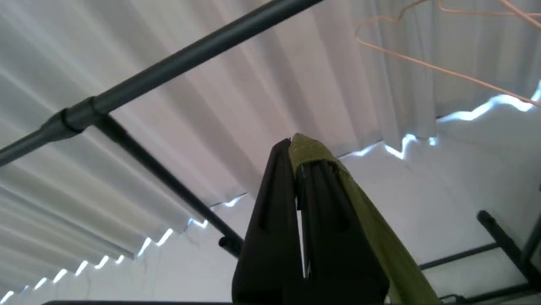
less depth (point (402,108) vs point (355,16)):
point (355,16)
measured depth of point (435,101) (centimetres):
130
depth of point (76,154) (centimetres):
122
